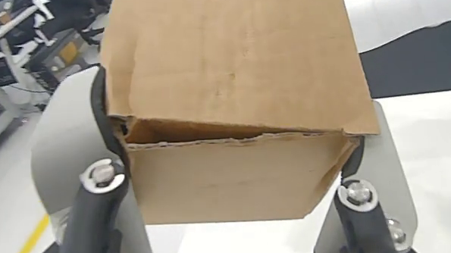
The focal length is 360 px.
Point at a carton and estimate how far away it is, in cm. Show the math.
Location: (232, 57)
Opposite edges: (106, 86), (366, 79)
Size in the image = sqrt((366 - 106)^2 + (86 - 79)^2) = 260 px
True size: about 7.8 cm
Distance = focal length * true size / size in the image = 360 * 7.8 / 260 = 10.8 cm
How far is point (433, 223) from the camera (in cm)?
54.2
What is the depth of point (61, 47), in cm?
306.3
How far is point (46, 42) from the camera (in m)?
3.372
